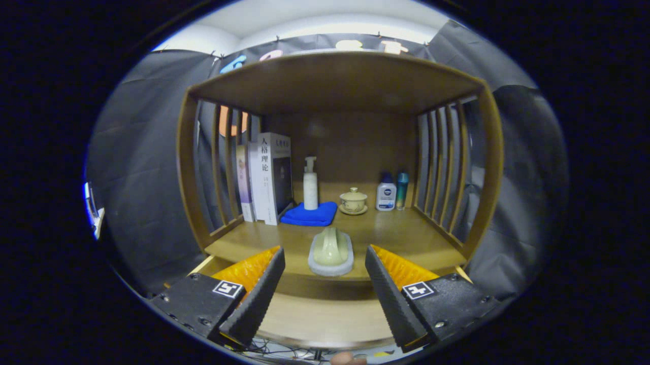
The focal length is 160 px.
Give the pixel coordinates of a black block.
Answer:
(195,303)

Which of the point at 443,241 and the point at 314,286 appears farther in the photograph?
the point at 443,241

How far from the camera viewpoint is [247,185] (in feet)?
1.27

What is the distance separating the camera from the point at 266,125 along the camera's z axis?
506 millimetres

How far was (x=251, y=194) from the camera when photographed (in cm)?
39.9

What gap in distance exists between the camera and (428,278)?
7.4cm

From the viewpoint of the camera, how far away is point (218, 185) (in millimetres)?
310

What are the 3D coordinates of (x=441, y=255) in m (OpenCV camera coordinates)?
(0.217, 0.155, 0.231)

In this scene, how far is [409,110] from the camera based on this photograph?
39.5 cm

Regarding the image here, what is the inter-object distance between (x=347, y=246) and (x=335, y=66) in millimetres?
342

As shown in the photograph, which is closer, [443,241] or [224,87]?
[224,87]

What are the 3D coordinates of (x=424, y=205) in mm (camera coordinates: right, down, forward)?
(282, 68, 425)

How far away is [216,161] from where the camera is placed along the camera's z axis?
29.8cm

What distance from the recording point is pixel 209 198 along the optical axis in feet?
3.12

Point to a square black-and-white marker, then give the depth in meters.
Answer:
[228,289], 0.057 meters

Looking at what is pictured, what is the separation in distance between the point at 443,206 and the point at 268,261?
384mm

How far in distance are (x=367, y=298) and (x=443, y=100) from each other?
502 mm

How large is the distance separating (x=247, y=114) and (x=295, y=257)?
0.46m

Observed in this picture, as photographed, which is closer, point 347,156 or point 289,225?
point 289,225
